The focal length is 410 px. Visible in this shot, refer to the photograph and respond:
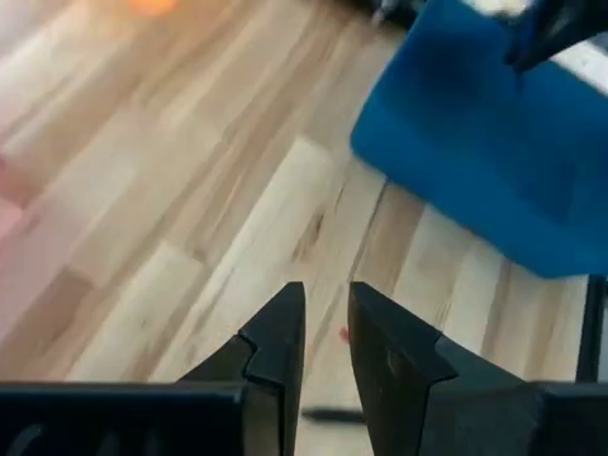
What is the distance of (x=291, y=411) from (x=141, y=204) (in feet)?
0.879

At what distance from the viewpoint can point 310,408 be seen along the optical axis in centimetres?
28.3

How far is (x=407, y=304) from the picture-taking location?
336 mm

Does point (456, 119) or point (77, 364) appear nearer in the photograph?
point (77, 364)

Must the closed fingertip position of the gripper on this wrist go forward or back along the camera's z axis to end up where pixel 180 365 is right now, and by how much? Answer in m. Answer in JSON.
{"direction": "forward", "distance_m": 0.160}

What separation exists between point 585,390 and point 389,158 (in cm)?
33.1

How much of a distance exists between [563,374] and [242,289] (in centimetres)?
28.7

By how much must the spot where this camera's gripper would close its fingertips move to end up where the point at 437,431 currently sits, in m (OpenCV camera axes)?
(0.011, 0.008, -0.053)

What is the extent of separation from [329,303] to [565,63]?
0.470 m

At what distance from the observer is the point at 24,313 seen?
253 mm

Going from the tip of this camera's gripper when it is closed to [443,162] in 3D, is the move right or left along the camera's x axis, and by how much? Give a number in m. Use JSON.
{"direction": "right", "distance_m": 0.102}

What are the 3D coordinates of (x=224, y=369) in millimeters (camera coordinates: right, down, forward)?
(-12, 21, 61)

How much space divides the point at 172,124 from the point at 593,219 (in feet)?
1.295

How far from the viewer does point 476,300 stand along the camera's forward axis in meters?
0.358

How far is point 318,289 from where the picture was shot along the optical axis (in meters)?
0.318

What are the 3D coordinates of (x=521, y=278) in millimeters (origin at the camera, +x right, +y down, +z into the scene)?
(201, 46, 381)

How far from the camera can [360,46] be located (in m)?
0.433

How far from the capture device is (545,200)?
0.427 meters

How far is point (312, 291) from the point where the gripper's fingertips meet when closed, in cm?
20.9

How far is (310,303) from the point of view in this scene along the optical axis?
31.2 cm

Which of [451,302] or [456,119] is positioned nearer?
[451,302]

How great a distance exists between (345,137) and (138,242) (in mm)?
204

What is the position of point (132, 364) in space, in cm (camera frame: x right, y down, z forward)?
(-11.1, 8.8, 26.1)

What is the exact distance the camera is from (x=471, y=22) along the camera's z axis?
410 mm

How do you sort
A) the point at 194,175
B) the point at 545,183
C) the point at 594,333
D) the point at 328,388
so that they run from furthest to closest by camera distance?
the point at 545,183, the point at 594,333, the point at 194,175, the point at 328,388

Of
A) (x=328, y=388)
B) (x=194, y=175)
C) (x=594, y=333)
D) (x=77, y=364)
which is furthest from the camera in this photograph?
(x=594, y=333)

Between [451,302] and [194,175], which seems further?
[451,302]
